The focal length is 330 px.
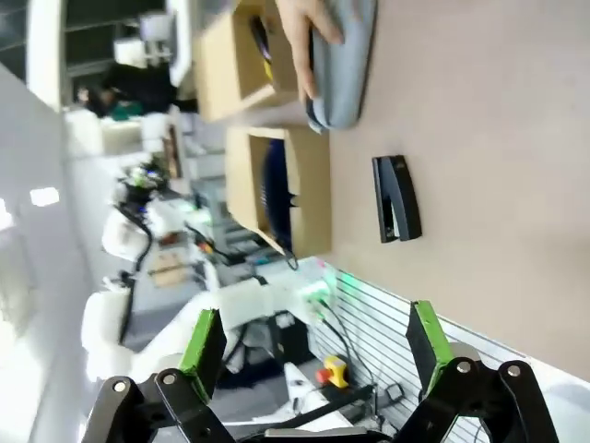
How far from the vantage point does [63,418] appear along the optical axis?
2.27m

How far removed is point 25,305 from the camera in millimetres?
2299

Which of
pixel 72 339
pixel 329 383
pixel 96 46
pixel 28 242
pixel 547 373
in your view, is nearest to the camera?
pixel 547 373

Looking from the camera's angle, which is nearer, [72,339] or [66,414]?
[66,414]

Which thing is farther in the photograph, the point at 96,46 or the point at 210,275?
the point at 96,46

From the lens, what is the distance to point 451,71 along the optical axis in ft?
1.05

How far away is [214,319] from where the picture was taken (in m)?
0.13

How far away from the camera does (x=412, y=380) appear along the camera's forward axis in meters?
0.71

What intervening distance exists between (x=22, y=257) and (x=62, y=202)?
1985mm

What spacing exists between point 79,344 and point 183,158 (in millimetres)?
3128

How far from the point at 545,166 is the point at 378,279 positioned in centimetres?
33.2

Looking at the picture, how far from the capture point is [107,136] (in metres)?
5.00

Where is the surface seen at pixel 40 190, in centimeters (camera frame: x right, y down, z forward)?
(-313.1, -48.0, 326.6)

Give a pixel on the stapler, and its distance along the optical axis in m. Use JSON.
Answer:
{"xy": [396, 197], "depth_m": 0.421}

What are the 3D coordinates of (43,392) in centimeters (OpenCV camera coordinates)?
(-222.1, 144.3, 210.9)

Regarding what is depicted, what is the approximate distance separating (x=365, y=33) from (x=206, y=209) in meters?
2.04

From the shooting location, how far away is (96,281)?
4.96 meters

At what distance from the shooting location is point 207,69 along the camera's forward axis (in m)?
0.78
